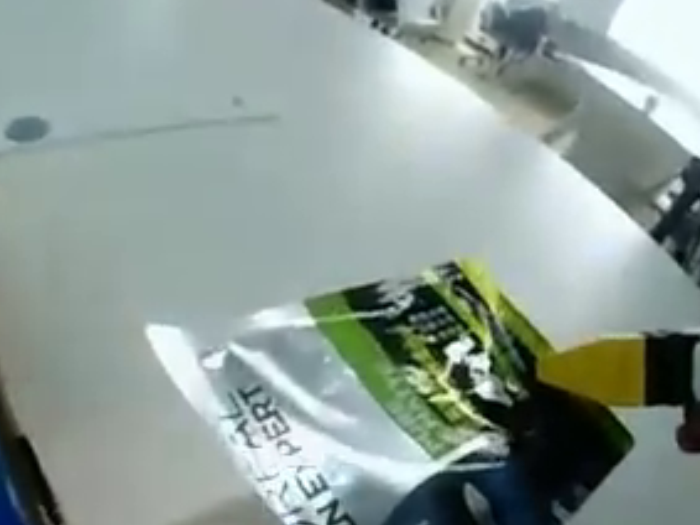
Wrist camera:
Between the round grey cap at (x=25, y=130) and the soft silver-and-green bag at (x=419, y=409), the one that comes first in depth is the soft silver-and-green bag.
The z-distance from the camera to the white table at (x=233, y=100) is 20.0 inches.
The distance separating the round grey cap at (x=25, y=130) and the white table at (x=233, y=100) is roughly 8.3 inches.
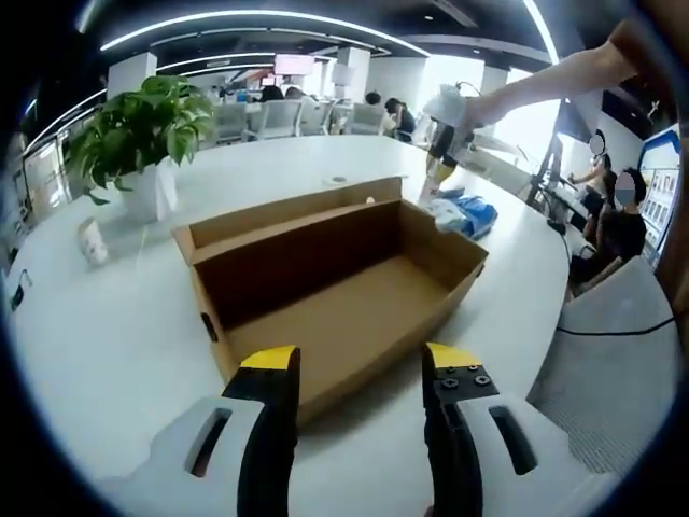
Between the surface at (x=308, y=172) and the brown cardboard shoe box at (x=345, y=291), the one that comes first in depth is the brown cardboard shoe box at (x=345, y=291).
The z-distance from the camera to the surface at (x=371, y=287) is 11.9 inches.
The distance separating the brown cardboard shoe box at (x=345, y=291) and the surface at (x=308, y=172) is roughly 17.0 inches.
